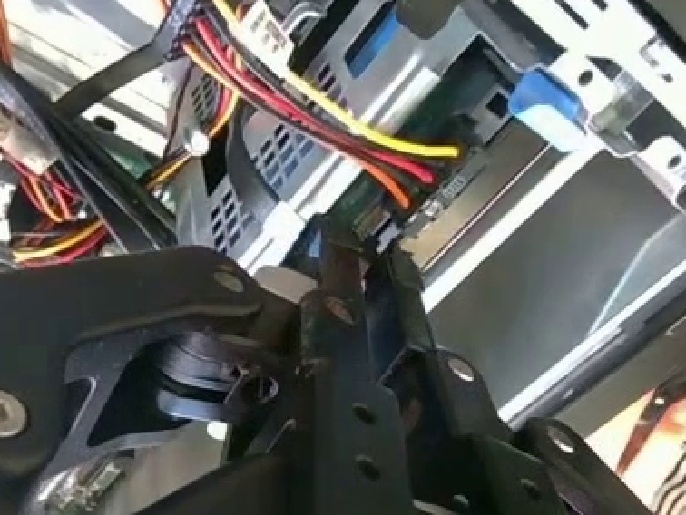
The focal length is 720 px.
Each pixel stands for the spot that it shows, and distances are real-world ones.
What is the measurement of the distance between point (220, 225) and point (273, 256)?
0.032 meters

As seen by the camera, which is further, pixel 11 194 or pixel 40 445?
pixel 11 194

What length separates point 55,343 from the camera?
0.080 metres

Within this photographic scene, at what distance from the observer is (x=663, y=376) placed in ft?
0.631

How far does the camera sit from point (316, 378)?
9.3 centimetres

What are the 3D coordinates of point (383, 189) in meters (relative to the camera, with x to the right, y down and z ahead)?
(0.009, -0.015, 0.166)

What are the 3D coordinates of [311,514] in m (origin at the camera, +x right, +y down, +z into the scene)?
(-0.003, 0.025, 0.070)

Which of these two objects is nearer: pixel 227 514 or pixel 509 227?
pixel 227 514

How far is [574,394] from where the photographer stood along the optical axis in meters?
0.193

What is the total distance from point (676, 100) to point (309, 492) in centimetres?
11.2

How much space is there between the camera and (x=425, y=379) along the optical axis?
119 mm

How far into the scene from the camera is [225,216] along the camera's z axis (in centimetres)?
20.5

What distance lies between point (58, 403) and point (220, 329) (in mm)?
37

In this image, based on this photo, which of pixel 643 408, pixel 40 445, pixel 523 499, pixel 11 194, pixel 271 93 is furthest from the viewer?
pixel 643 408

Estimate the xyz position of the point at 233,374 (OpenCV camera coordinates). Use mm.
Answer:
(-17, 18, 110)

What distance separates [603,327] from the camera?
0.187m

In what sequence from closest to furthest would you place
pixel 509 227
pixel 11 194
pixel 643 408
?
pixel 509 227, pixel 11 194, pixel 643 408

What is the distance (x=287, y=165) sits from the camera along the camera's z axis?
0.596ft

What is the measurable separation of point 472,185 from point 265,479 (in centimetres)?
10.3

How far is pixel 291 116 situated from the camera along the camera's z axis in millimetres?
154

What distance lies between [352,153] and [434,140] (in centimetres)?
1.8

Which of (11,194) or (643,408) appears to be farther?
(643,408)

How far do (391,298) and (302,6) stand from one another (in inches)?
3.87
